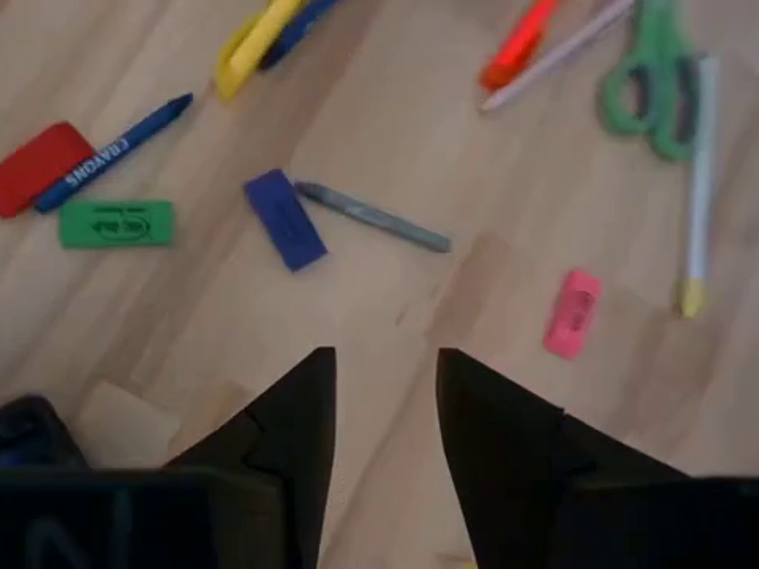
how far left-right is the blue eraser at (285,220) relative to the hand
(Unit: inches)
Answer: 1.6 inches left
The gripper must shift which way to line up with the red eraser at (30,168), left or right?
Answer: left
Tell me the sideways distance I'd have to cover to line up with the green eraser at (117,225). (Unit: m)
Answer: 0.115 metres left
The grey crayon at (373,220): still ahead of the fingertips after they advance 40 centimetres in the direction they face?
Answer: no
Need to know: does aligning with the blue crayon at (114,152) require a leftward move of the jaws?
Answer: yes
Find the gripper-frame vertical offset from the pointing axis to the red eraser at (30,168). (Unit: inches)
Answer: 1.2 inches up
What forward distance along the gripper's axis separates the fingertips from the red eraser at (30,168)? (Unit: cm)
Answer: ~13.0 centimetres
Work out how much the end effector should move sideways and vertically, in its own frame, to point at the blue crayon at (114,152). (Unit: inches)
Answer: 4.6 inches left, then 1.4 inches up
